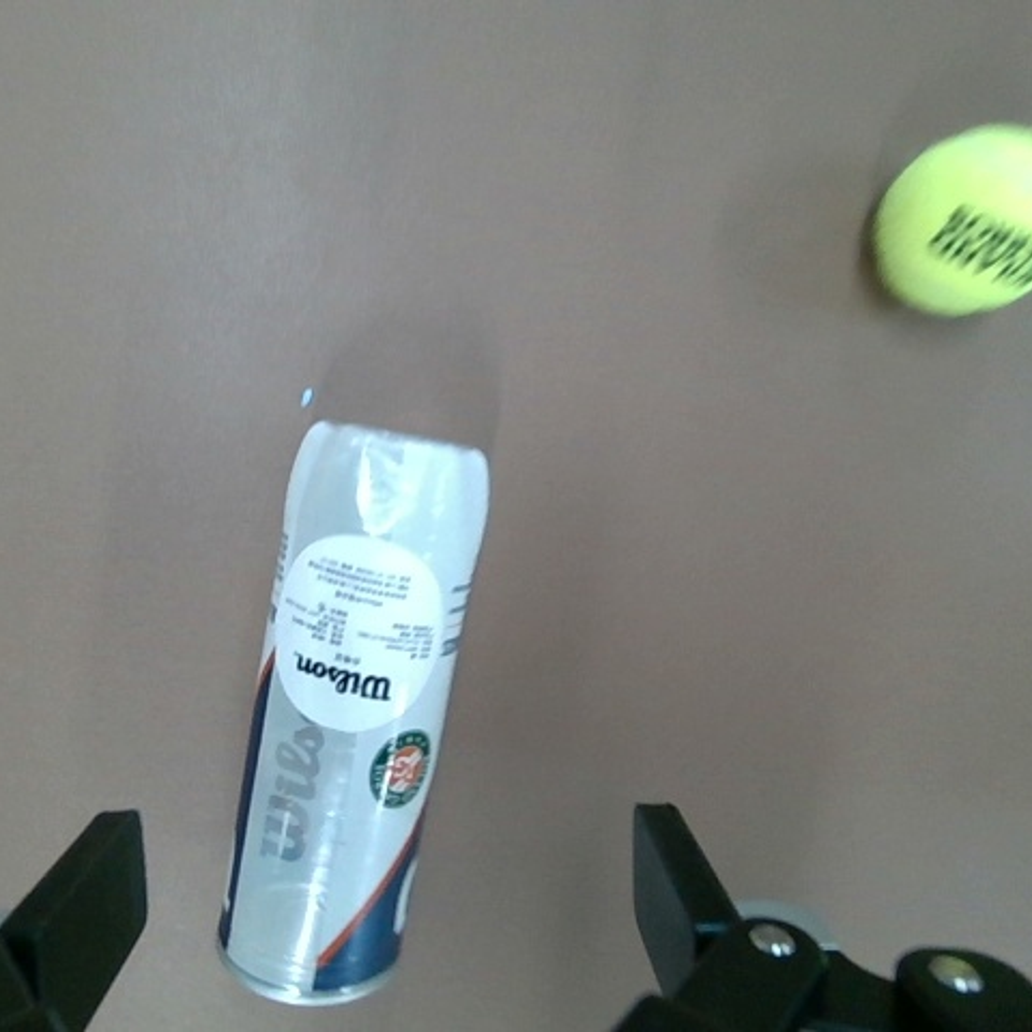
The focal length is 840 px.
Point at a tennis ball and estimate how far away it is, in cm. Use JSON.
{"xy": [981, 216], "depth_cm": 30.2}
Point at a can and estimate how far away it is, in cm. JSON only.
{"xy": [383, 527], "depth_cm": 28.7}
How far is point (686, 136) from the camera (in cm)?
34.4
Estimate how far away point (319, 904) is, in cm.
30.2
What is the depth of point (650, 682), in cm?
37.7
